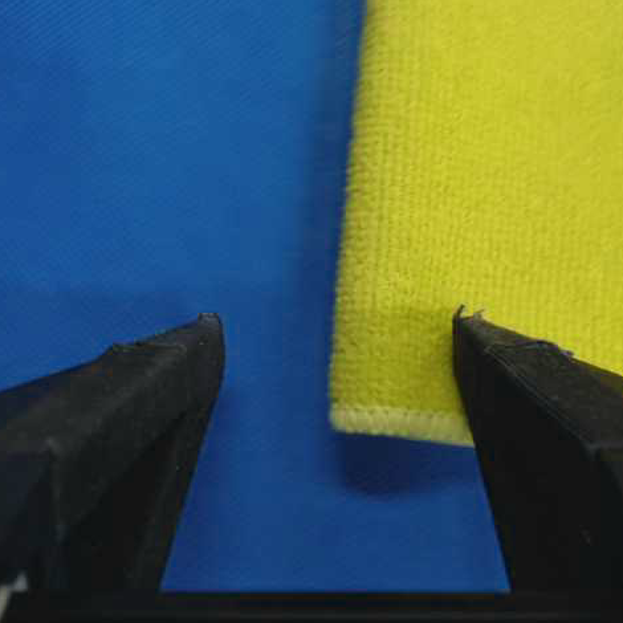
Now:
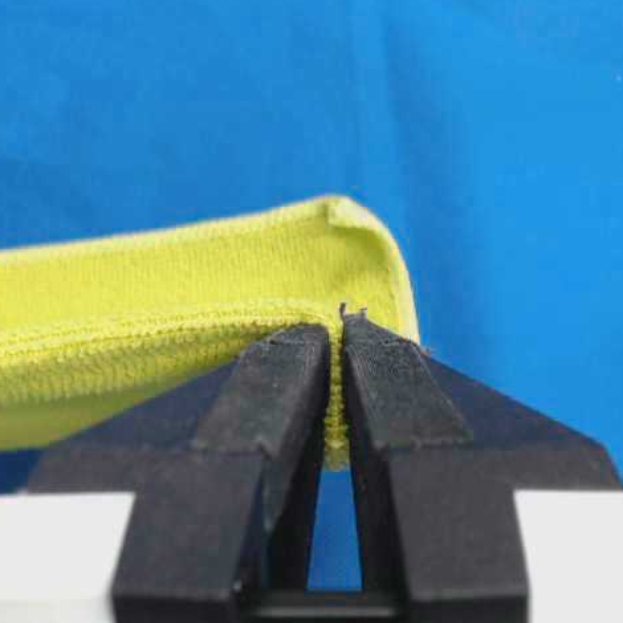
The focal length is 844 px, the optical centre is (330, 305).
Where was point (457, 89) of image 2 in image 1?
out of view
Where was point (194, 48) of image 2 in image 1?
out of view
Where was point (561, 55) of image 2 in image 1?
out of view
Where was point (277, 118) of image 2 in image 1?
out of view
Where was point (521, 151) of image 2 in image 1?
out of view
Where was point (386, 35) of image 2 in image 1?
out of view
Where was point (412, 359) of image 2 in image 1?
on the gripper
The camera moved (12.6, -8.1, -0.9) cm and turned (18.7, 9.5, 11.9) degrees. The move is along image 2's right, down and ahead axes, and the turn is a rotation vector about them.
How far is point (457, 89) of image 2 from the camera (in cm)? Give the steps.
Match in image 1: out of view, so can't triangulate
Estimated depth: about 21.9 cm
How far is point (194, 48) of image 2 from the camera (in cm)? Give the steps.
Match in image 1: out of view, so can't triangulate
Estimated depth: about 22.3 cm
